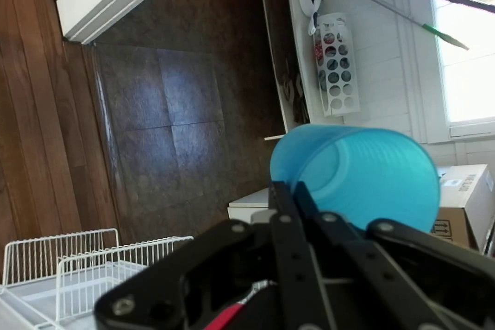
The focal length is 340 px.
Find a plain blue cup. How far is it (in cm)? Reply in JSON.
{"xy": [365, 169], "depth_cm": 19.7}
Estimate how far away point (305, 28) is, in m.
1.594
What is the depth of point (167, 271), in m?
0.097
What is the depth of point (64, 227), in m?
1.053
